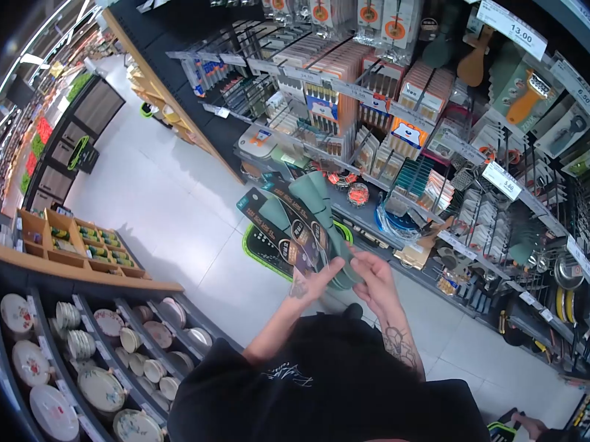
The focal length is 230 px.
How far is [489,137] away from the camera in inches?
16.07

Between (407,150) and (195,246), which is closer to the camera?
(407,150)

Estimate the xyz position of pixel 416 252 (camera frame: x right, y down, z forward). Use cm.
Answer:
(72.2, 18.5, 121.0)

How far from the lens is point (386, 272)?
1.291 ft

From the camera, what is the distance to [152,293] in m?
1.278

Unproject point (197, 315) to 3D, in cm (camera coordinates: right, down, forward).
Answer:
(-70.6, 66.6, 142.8)

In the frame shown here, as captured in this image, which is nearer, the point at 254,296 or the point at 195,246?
the point at 254,296

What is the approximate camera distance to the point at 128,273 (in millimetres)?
1388

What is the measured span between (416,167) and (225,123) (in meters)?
1.027

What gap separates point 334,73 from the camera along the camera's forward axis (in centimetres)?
48.7

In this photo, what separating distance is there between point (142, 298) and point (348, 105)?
150.4 centimetres

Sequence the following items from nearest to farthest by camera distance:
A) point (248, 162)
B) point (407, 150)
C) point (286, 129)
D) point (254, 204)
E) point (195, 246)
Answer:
1. point (254, 204)
2. point (407, 150)
3. point (286, 129)
4. point (248, 162)
5. point (195, 246)

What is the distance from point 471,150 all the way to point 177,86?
1129mm

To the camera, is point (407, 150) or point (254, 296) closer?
point (407, 150)

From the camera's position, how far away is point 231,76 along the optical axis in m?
0.968

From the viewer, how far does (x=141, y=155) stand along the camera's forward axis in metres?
2.023

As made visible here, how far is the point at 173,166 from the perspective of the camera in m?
1.846

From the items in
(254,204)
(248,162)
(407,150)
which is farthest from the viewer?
(248,162)

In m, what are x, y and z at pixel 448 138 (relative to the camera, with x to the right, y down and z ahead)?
(0.296, -0.166, 0.350)

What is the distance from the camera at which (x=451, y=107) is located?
0.494 meters

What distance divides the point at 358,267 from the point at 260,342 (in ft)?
0.760

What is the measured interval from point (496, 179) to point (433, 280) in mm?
1111

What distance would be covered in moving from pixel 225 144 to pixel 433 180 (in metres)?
1.183
